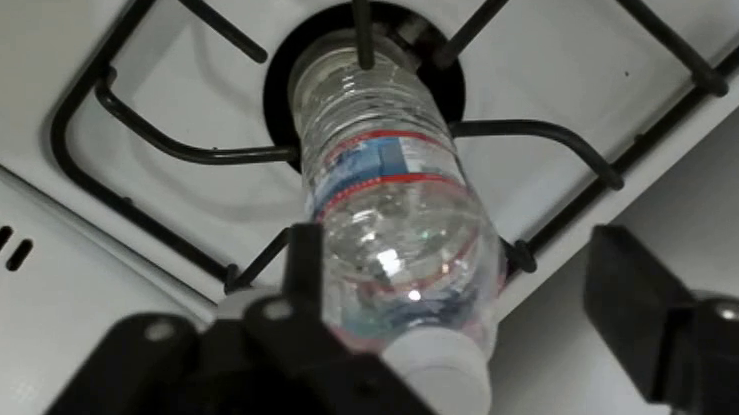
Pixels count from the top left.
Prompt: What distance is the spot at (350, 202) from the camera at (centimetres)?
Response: 21.9 cm

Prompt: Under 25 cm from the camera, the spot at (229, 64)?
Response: no

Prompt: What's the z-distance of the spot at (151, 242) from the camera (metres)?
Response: 0.370 m

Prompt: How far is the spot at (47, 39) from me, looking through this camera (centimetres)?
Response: 32.0 cm

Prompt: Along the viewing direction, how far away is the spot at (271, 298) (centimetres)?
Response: 12.4 cm

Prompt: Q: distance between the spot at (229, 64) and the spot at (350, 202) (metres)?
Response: 0.163 m

